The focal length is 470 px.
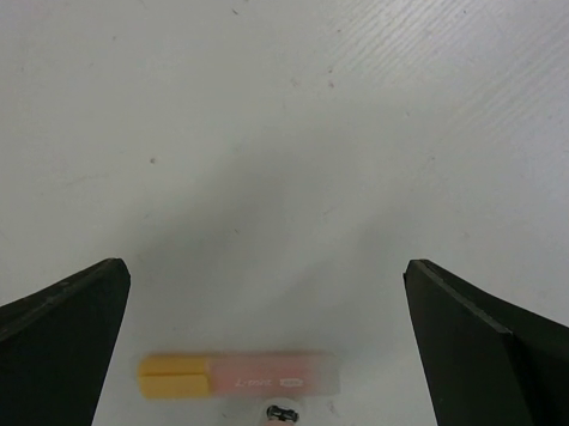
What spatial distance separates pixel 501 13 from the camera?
0.701 feet

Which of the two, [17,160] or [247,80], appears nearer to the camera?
[247,80]

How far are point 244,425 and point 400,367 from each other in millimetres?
100

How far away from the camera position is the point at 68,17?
0.23 meters

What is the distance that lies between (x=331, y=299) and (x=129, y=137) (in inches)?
5.45

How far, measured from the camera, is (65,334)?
10.9cm

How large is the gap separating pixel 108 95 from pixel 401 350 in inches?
8.21

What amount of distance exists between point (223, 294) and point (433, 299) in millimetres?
158

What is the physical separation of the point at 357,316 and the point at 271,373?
0.188ft

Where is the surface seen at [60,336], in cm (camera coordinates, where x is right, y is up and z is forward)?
(-5.2, -2.9, 10.7)

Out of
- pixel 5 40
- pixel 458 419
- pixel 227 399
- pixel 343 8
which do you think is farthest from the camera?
pixel 227 399

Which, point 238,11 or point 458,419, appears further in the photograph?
point 238,11

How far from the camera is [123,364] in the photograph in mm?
280

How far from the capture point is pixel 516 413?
8.0 centimetres

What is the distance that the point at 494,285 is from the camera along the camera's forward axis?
0.24 m

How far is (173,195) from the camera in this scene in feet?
0.82

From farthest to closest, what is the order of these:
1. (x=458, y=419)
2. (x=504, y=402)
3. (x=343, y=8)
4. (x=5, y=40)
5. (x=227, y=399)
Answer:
(x=227, y=399) > (x=5, y=40) > (x=343, y=8) > (x=458, y=419) > (x=504, y=402)

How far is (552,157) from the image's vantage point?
22.6 centimetres

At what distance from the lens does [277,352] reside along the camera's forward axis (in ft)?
0.88

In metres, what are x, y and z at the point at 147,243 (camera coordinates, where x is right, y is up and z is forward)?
(-0.076, -0.017, 0.260)

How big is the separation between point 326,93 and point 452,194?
0.08 m

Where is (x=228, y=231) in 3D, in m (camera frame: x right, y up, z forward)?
(-0.030, -0.010, 0.253)

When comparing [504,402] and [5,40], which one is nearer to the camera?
[504,402]
